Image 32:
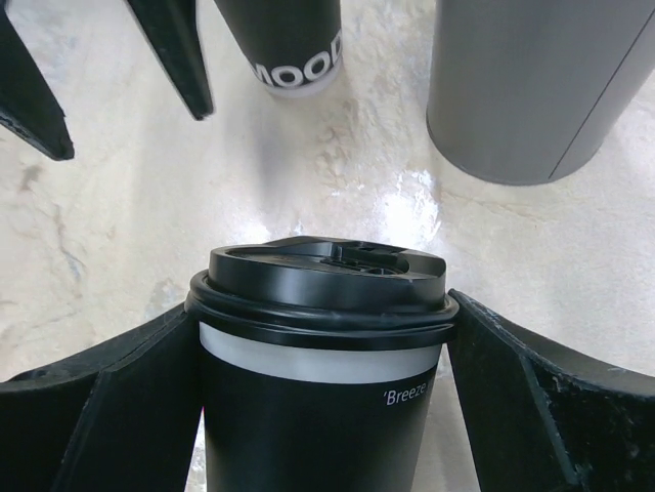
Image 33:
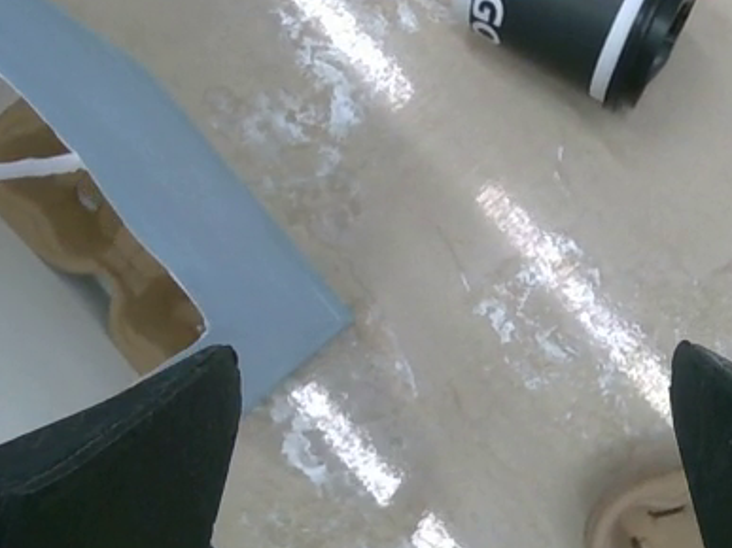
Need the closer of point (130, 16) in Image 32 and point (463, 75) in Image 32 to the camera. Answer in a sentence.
In the comparison between point (130, 16) in Image 32 and point (463, 75) in Image 32, the closer to the camera is point (463, 75) in Image 32.
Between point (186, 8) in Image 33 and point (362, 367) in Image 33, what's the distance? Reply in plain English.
Straight-line distance, point (186, 8) in Image 33 to point (362, 367) in Image 33: 0.255 m.
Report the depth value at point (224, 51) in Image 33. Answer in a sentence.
The z-distance from the camera to point (224, 51) in Image 33 is 0.486 m.
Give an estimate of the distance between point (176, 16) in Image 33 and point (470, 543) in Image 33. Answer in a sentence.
In the real scene, point (176, 16) in Image 33 and point (470, 543) in Image 33 are separated by 0.380 m, point to point.
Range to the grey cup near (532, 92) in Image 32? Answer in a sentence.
The distance from the camera to the grey cup near (532, 92) in Image 32 is 0.172 m.
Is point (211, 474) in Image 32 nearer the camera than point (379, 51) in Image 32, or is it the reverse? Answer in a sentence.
The nearer to the camera, of point (211, 474) in Image 32 and point (379, 51) in Image 32, is point (211, 474) in Image 32.
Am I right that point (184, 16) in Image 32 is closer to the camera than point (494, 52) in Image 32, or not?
Yes.
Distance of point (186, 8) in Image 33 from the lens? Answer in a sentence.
Along the camera's viewing axis, point (186, 8) in Image 33 is 0.490 m out.
